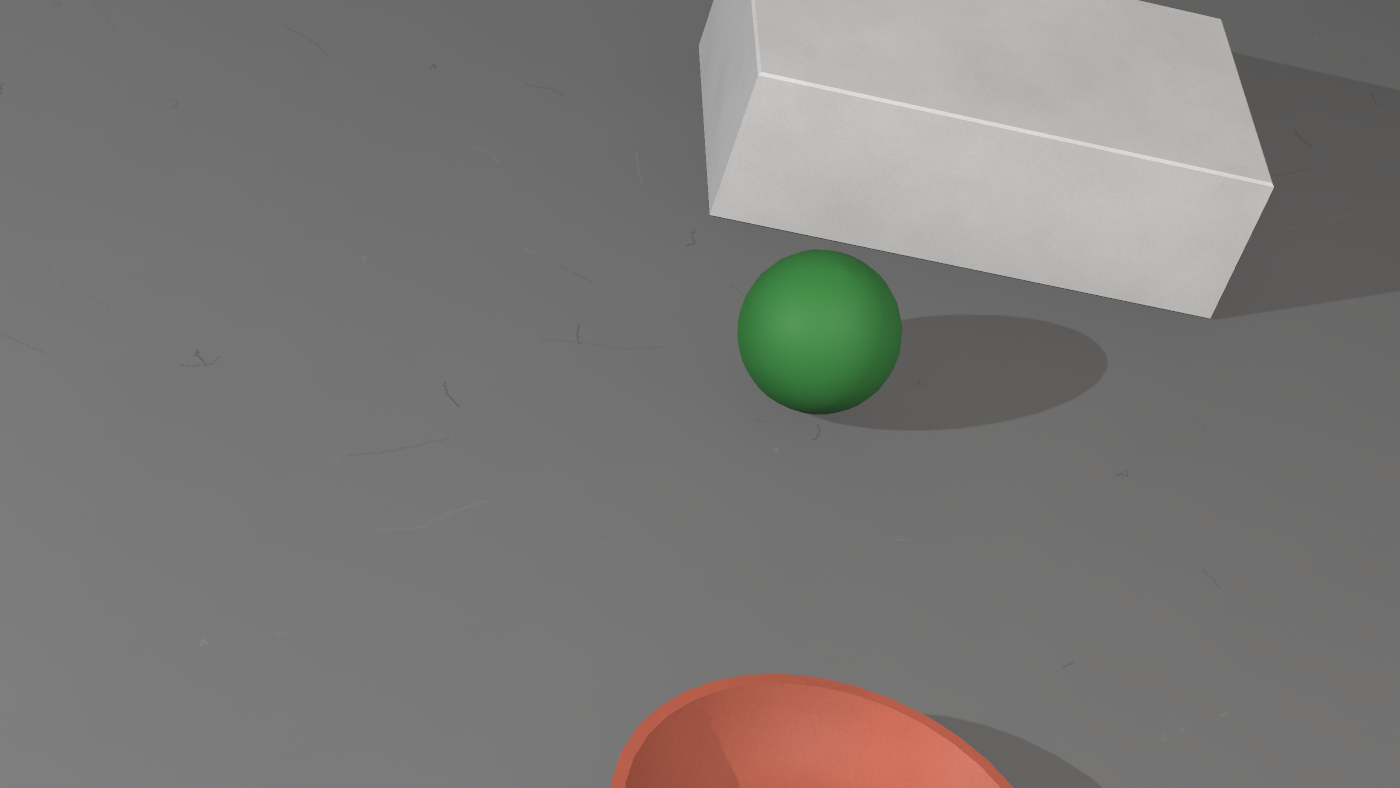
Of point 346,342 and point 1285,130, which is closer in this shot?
point 346,342

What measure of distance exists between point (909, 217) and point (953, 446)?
83 mm

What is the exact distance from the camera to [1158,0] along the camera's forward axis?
1.024 metres

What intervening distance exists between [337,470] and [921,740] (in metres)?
0.155

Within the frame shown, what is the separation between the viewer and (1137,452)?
822mm

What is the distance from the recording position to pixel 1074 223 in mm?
858

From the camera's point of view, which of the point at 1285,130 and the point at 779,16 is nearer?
the point at 779,16

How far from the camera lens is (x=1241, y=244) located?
0.864 m

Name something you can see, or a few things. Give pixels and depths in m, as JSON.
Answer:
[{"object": "box", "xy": [991, 137], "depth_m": 0.838}]

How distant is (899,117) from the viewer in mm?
832

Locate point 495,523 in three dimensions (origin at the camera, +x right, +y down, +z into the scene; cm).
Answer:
(-4.9, 3.1, 72.8)

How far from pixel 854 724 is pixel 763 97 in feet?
0.690

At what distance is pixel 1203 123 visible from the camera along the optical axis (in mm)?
867

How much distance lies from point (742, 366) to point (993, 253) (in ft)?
0.328

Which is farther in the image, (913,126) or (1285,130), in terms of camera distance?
(1285,130)

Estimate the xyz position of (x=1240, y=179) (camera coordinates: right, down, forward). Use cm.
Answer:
(15.2, -6.0, 85.0)

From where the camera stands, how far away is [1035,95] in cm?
85.3

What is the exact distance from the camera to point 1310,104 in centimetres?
99.8
